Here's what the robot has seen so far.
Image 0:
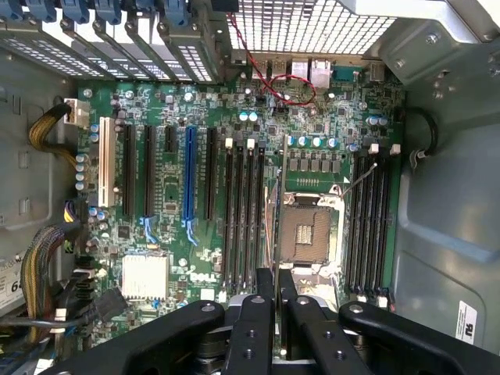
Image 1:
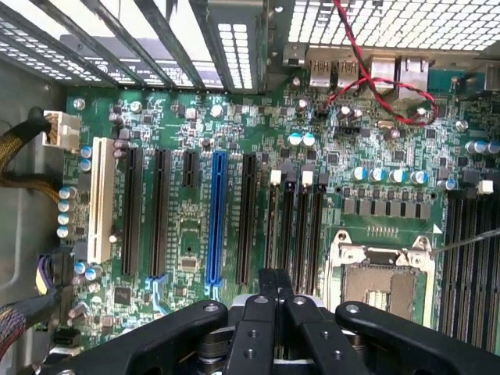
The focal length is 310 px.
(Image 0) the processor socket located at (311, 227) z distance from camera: 307 mm
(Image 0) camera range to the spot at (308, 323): 92 mm
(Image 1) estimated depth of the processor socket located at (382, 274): 214 mm
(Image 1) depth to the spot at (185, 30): 132 mm
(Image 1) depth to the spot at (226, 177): 219 mm
